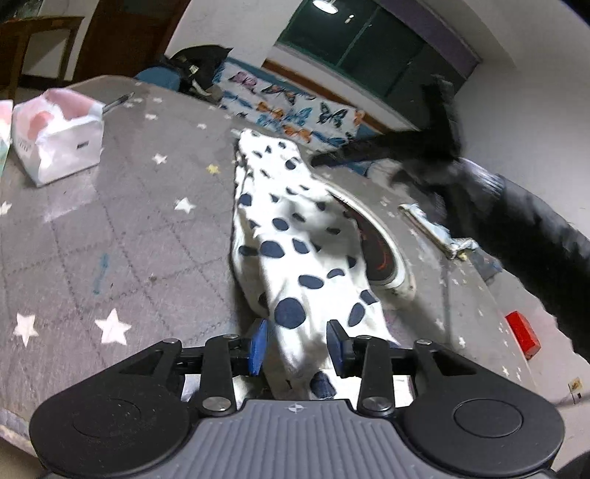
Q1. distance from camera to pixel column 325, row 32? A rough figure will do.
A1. approximately 207 cm

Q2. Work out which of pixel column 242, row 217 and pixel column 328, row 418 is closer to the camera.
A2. pixel column 328, row 418

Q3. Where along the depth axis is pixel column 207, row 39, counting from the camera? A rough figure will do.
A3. approximately 151 cm

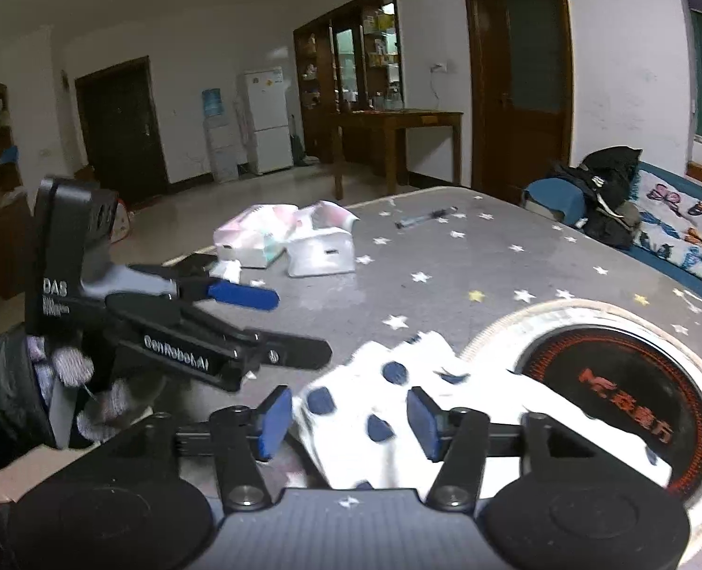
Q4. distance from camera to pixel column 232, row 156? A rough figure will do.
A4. approximately 445 cm

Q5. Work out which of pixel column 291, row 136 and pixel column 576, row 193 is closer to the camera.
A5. pixel column 576, row 193

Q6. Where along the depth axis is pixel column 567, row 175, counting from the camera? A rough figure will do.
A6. approximately 137 cm

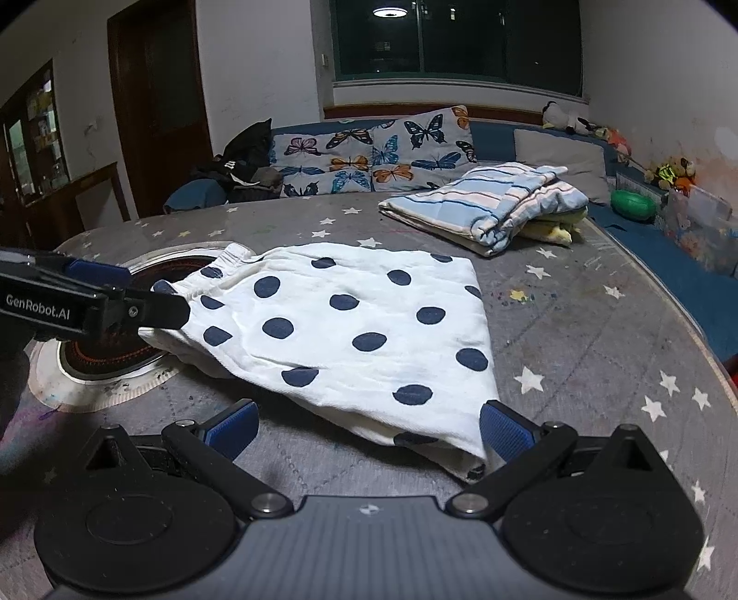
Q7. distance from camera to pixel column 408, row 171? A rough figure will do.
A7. approximately 170 cm

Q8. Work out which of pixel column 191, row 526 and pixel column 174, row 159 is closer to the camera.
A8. pixel column 191, row 526

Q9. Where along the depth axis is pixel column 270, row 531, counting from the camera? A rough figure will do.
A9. approximately 5 cm

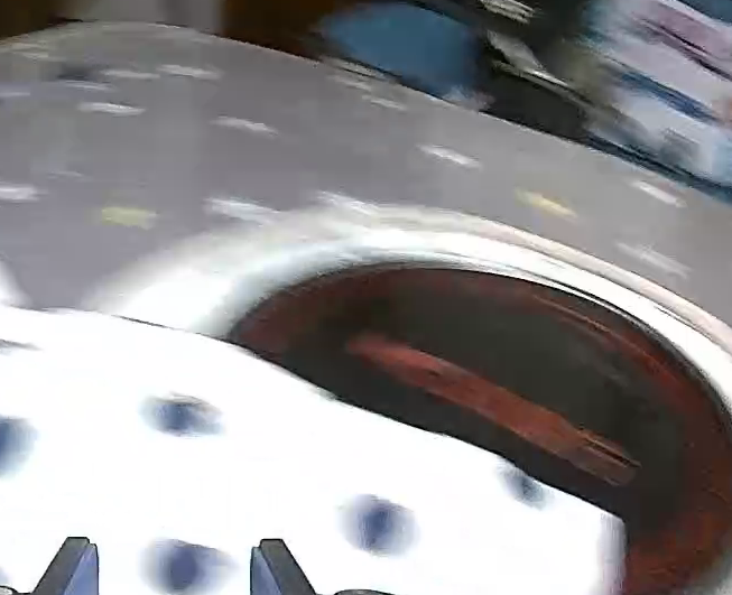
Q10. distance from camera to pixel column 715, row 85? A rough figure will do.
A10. approximately 172 cm

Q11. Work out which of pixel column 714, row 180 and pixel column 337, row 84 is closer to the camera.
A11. pixel column 337, row 84

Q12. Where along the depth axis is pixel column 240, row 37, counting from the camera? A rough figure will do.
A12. approximately 283 cm

